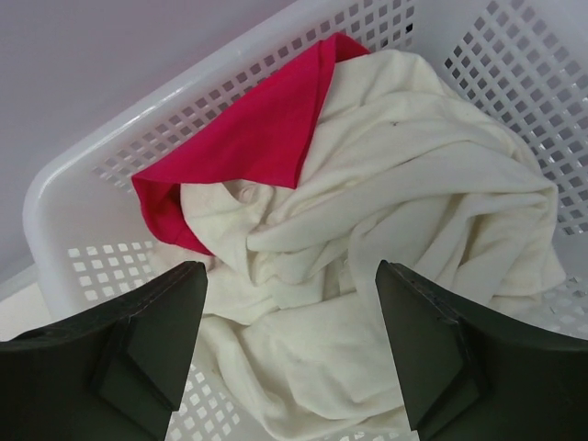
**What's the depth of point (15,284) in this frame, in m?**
0.343m

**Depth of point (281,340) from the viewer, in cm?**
26.0cm

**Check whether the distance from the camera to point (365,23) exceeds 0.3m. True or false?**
False

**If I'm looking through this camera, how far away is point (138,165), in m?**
0.254m

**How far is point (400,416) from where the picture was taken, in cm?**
20.5cm

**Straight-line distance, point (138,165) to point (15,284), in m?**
0.207m

